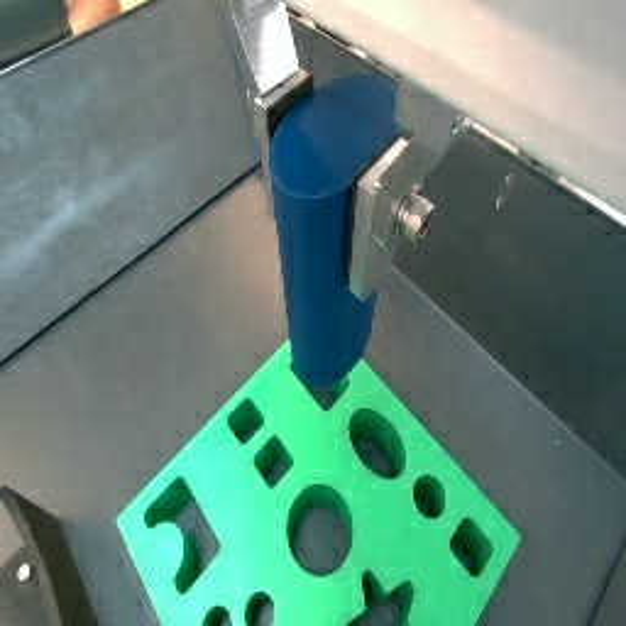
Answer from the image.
[request] From where the camera is, is the point at (614, 465) the more distant one compared to the peg seen at (324, 233)? Yes or no?
[reply] Yes.
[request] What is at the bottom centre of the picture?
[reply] It is a flat green board with cut-out holes of various shapes.
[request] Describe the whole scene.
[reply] A metal gripper holds a blue peg with rounded ends upright over a green board full of differently shaped holes. The board rests on a grey surface, with dark grey panels rising around it.
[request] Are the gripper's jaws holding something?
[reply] Yes, they are.
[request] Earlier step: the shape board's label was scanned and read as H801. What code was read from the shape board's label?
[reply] H801
[request] Is the point at (431, 504) more remote from the camera than the point at (353, 130)? Yes or no?
[reply] Yes.
